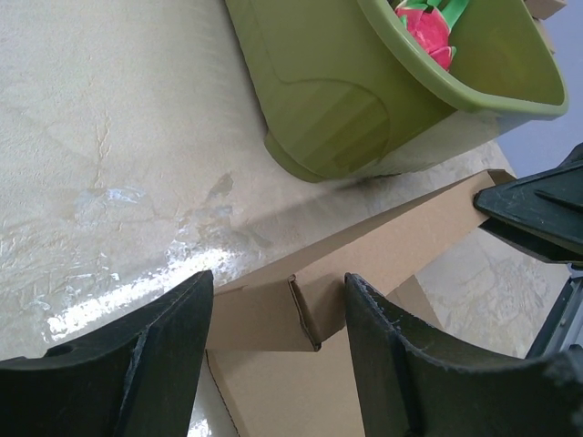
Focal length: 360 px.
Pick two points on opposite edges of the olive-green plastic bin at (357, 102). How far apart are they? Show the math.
Physical size ~ 28.6 cm
Opposite edges: (256, 90), (565, 90)
Size in pixels = 565 - 256 = 309 px
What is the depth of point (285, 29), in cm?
26.1
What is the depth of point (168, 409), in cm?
9.6
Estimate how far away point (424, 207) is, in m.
0.201
